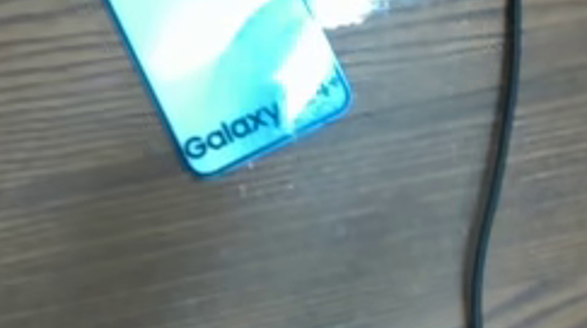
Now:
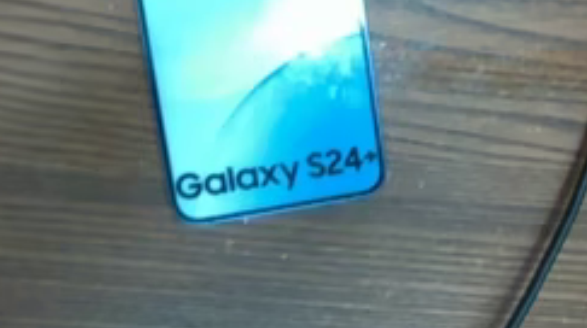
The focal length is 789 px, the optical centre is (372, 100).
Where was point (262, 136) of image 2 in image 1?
[241, 90]
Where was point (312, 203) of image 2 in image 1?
[299, 133]
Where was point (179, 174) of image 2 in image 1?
[185, 141]
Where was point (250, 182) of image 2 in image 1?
[243, 130]
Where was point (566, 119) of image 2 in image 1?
[486, 9]
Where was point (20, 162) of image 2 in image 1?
[56, 170]
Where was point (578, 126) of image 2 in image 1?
[498, 12]
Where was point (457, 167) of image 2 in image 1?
[410, 73]
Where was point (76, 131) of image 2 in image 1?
[93, 132]
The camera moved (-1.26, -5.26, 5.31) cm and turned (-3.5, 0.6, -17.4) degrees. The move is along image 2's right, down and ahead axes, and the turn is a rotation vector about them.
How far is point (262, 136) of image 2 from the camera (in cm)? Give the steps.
In image 1: (241, 90)
Lens distortion: small
With the camera's turn undone = (241, 90) rotated by (3.5, -0.6, 17.4) degrees = (248, 2)
Disparity in y = 2 - 136 = -134 px
Pixels from centre = 2 - 100 = -98 px
Depth = (focal length * move down - pixels from centre * move ahead) / disparity = (789 * (-5.26) - (-98) * 5.31) / (-134) = (-4150.14 - (-520.38)) / (-134) = -3629.76 / (-134) = 27.1 cm
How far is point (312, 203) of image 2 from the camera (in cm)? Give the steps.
In image 1: (299, 133)
Lens distortion: small
With the camera's turn undone = (299, 133) rotated by (3.5, -0.6, 17.4) degrees = (291, 61)
Disparity in y = 61 - 203 = -142 px
Pixels from centre = 61 - 100 = -39 px
Depth = (focal length * move down - pixels from centre * move ahead) / disparity = (789 * (-5.26) - (-39) * 5.31) / (-142) = (-4150.14 - (-207.09)) / (-142) = -3943.05 / (-142) = 27.8 cm
